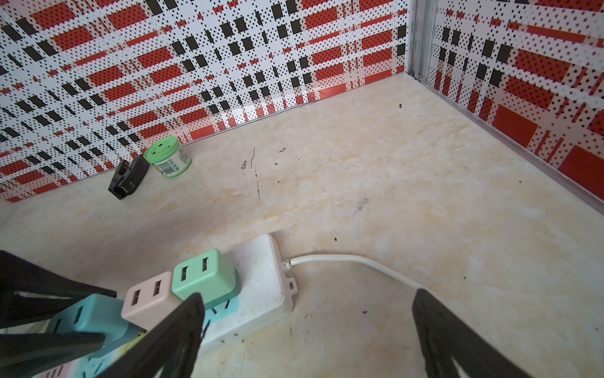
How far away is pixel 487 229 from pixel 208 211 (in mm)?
361

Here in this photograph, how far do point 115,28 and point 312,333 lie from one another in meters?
0.60

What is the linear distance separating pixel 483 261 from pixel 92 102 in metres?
0.76

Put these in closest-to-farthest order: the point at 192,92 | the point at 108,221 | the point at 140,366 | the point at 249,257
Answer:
the point at 140,366 < the point at 249,257 < the point at 108,221 < the point at 192,92

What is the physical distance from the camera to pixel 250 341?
201 mm

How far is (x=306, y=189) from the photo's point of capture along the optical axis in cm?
31.4

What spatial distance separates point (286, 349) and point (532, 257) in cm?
23.3

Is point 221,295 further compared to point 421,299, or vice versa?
point 221,295

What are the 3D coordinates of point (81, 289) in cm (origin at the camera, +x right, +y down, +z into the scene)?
(-17.9, 7.9, 16.8)

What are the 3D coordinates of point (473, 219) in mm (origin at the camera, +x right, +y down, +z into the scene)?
(177, 35, 223)

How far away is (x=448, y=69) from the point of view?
43.6cm

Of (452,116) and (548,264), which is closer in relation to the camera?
(548,264)

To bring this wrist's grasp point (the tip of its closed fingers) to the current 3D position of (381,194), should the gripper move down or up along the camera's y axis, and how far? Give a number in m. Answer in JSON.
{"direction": "up", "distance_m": 0.038}

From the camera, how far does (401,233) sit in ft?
0.76

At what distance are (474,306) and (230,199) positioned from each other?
321 millimetres

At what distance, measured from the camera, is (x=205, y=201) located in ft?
1.17

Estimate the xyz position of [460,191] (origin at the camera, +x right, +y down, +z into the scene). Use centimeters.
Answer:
(18.2, 0.8, 24.8)

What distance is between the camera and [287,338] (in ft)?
0.64

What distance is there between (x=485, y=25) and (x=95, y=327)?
0.58 metres

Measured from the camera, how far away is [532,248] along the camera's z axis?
0.19 m

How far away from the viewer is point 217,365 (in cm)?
19.5

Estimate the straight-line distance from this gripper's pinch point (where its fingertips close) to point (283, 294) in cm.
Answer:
11.1

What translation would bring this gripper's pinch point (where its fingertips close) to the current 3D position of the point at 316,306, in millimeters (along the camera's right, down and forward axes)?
(11, 61, 112)

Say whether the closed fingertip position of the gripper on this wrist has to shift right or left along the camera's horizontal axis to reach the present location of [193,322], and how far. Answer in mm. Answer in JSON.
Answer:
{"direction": "left", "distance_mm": 46}

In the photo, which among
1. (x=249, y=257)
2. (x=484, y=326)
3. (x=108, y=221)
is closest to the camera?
(x=484, y=326)

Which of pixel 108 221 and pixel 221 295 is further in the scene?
pixel 108 221

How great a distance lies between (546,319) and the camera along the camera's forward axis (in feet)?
0.52
